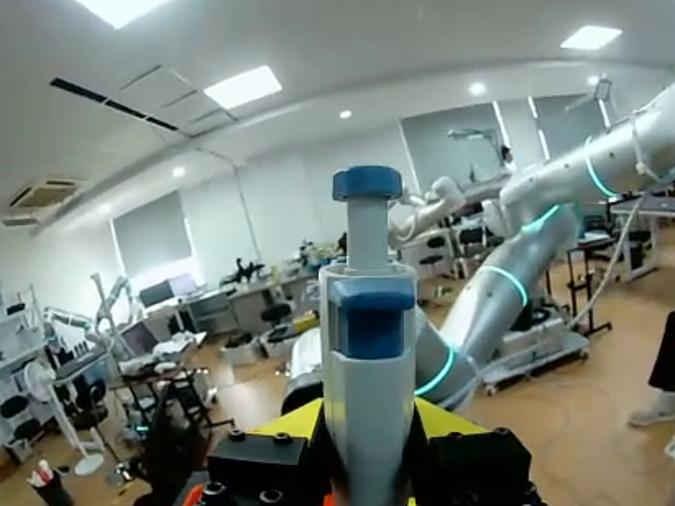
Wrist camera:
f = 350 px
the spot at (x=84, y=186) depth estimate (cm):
345
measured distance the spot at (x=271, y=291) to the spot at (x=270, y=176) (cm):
195
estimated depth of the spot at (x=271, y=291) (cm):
410
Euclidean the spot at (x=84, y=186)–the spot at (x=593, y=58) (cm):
668
